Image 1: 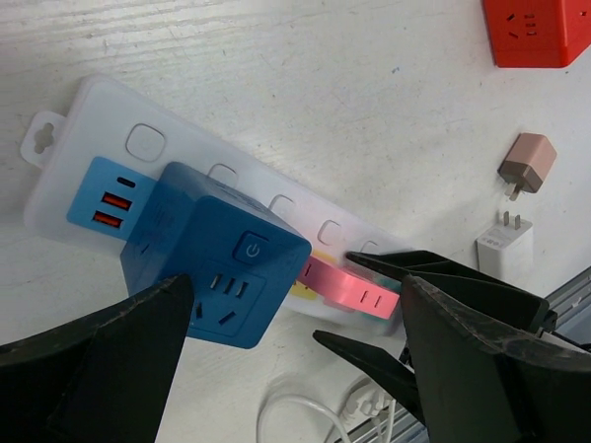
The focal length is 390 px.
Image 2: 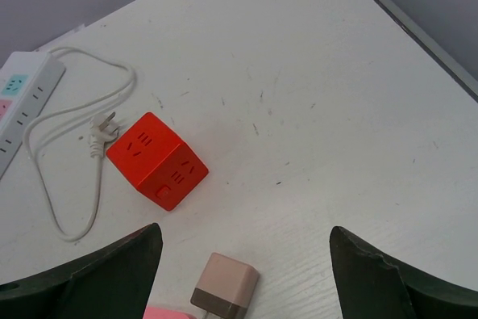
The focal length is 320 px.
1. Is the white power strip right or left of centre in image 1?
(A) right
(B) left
(B) left
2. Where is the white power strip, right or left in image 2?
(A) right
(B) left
(B) left
